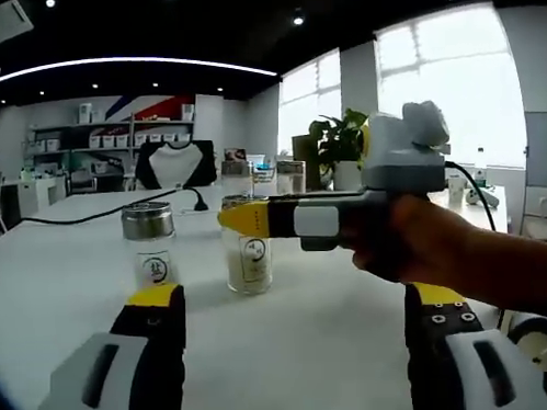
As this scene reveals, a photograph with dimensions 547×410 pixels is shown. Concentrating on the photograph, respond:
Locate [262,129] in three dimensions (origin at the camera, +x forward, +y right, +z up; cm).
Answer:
(480.4, -25.6, 161.4)

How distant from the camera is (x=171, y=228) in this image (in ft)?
0.55

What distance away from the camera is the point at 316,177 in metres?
0.99

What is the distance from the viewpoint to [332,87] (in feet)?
9.95

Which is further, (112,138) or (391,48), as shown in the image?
(112,138)

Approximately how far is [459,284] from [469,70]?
8.275 feet

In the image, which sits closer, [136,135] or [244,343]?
[244,343]

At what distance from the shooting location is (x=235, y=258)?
19.7 centimetres

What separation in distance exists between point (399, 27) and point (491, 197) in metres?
2.67

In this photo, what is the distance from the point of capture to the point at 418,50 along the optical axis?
5.803ft

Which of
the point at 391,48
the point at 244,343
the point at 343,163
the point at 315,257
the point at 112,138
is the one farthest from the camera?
the point at 112,138

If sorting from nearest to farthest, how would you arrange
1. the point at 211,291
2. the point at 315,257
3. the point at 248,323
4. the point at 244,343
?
the point at 244,343, the point at 248,323, the point at 211,291, the point at 315,257

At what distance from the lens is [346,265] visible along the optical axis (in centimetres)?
25.6

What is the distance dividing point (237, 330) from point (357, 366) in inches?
3.48

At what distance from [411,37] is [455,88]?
2.816 feet

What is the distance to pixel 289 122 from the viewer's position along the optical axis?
4.03m

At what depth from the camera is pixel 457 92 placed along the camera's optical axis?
1.52m

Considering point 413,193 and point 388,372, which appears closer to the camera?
point 388,372

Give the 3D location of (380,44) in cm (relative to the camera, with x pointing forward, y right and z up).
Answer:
(217.3, 132.9, 203.9)

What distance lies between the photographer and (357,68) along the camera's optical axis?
2519 millimetres

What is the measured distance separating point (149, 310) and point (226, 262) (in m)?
0.12

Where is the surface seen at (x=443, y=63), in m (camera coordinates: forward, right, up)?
(1.559, 1.738, 1.458)

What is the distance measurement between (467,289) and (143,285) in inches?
9.46
